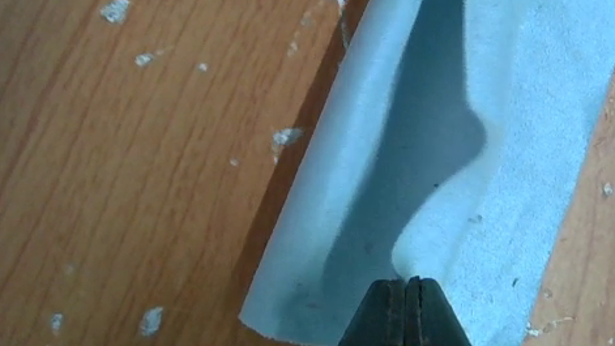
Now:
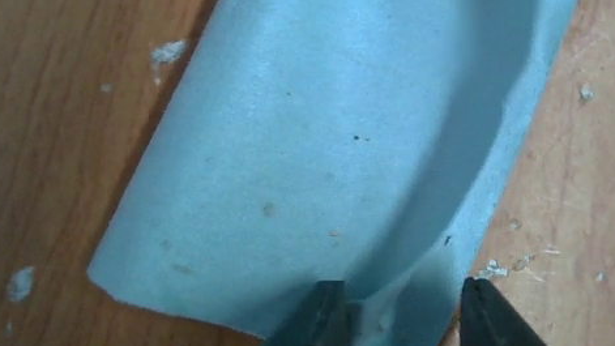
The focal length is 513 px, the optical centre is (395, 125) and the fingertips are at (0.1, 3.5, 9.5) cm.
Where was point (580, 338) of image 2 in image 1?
out of view
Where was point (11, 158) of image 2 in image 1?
[154, 215]
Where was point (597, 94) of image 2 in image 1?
out of view
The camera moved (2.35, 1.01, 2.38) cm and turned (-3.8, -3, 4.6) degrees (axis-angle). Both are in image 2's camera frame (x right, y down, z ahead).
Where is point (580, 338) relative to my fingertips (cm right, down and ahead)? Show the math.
Same point in image 1: out of view, so can't triangulate
Estimated depth: about 10.6 cm
Right of the camera = (x - centre x) * depth / focal length = (580 - 395) * 10.6 / 513 = 3.8 cm
Down from the camera = (y - centre y) * depth / focal length = (338 - 125) * 10.6 / 513 = 4.4 cm
From the fingertips = (right, down, depth) - fingertips = (3.8, 4.4, 10.6) - (0.1, 3.5, 9.5) = (3.7, 0.9, 1.1) cm
Would the fingertips close on that exact spot? maybe
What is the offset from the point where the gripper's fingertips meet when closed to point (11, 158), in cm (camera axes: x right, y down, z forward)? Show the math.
Same point in image 1: (154, 215)
Lens distortion: small
Without the rotation = (154, 215) rotated by (3.8, 3, -4.6) degrees = (195, 196)
Parallax in x = 195 - 11 = 184 px
Pixels from centre = 195 - 395 = -200 px
Depth = (focal length * move right - pixels from centre * move ahead) / parallax = (513 * 2.35 - (-200) * 2.38) / 184 = (1205.55 - (-476)) / 184 = 1681.55 / 184 = 9.1 cm
Right of the camera = (x - centre x) * depth / focal length = (11 - 395) * 9.1 / 513 = -6.8 cm
Down from the camera = (y - centre y) * depth / focal length = (158 - 125) * 9.1 / 513 = 0.6 cm
From the fingertips = (right, down, depth) - fingertips = (-6.8, 0.6, 9.1) - (0.1, 3.5, 9.5) = (-6.9, -2.9, -0.4) cm
Would the fingertips close on that exact spot? no
